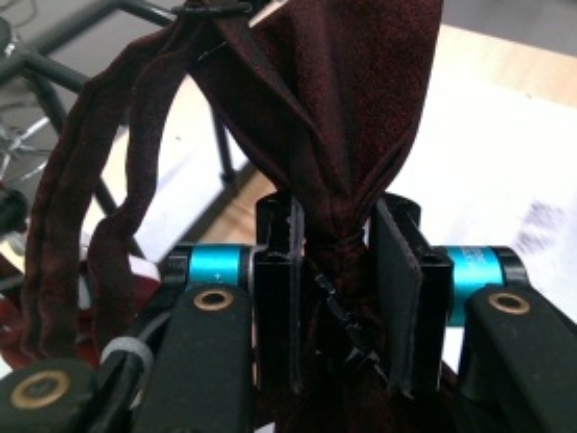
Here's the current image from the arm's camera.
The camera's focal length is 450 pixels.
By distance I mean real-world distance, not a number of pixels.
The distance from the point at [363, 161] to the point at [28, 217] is 8 centimetres.
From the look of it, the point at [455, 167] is 36 centimetres from the camera.
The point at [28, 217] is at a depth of 11 centimetres.
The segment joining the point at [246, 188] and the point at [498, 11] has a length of 173 centimetres.
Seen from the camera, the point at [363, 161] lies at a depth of 9 centimetres.
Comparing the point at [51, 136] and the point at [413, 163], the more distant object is the point at [51, 136].
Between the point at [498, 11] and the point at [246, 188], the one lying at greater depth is the point at [498, 11].
